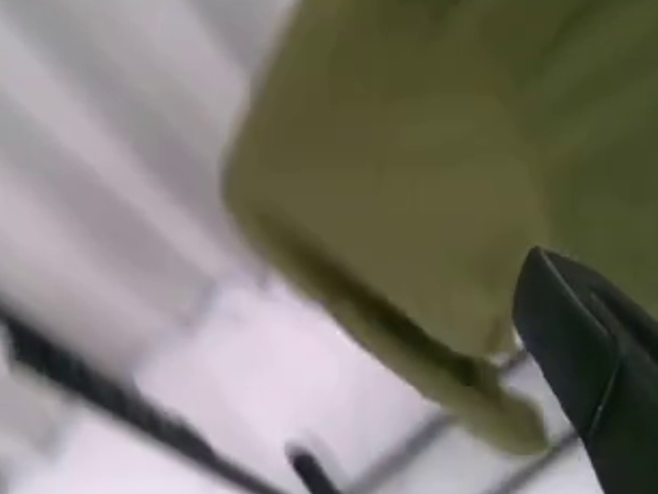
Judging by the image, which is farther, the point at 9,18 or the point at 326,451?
the point at 326,451

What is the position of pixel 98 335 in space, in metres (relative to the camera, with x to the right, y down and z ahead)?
(-0.469, 0.180, 1.358)

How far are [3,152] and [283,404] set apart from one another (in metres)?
0.657

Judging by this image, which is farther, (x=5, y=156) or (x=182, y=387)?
(x=182, y=387)

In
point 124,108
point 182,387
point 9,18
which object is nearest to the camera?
point 9,18

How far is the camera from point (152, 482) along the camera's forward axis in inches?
50.51

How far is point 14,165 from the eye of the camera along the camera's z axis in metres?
1.058

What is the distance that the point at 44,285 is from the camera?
122.4 cm

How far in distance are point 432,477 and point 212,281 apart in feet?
1.997

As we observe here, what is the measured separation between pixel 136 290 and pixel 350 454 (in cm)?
51.0

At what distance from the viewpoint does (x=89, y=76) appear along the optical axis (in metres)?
1.054

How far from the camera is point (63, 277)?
1.235 m

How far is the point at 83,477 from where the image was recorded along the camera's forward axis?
135.1cm

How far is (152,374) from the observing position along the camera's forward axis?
142.9 centimetres

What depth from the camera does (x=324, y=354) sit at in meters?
1.294

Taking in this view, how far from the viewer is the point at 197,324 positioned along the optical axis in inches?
57.23

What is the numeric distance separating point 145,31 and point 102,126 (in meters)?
0.163

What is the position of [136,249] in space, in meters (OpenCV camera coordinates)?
(-0.366, 0.004, 1.292)

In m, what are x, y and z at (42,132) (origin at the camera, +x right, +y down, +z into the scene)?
(-0.461, -0.186, 1.073)

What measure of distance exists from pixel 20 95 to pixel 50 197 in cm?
18.2

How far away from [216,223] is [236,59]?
323mm

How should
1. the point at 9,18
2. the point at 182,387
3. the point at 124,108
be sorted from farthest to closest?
the point at 182,387, the point at 124,108, the point at 9,18
